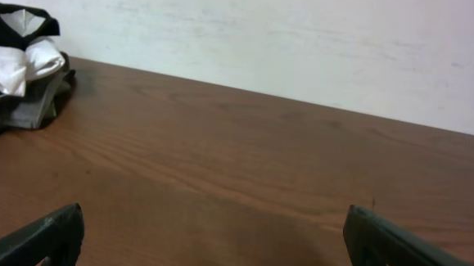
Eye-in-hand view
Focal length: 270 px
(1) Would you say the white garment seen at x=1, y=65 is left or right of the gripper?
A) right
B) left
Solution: B
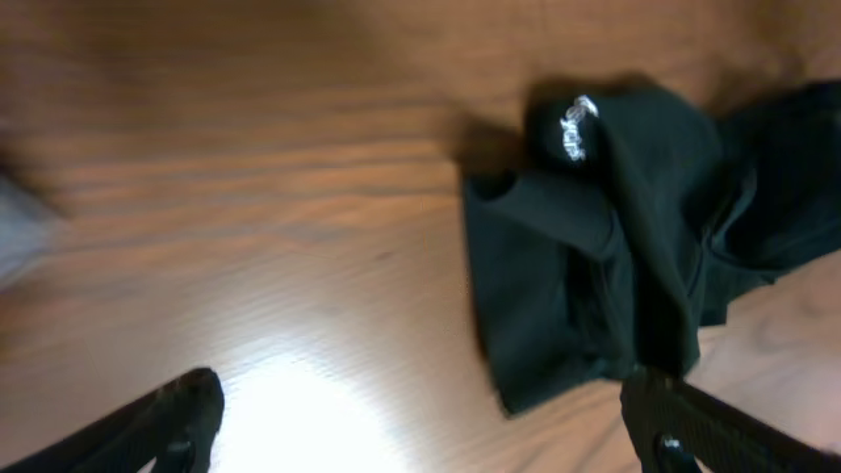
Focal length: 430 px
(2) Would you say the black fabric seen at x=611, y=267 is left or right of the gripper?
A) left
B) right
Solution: B
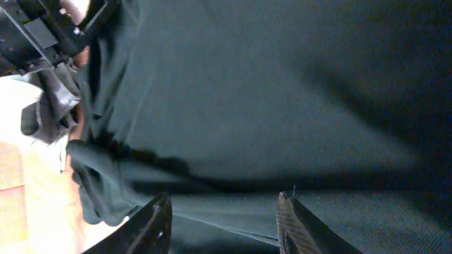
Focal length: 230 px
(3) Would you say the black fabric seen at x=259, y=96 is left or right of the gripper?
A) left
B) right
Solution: B
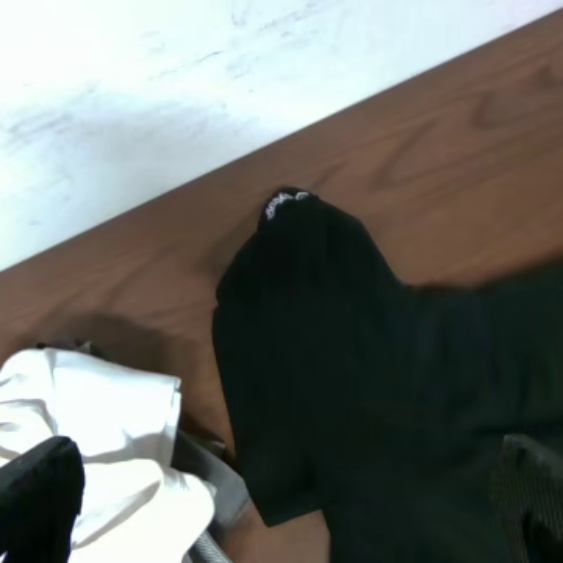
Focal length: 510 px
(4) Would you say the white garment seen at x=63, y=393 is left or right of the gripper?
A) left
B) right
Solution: A
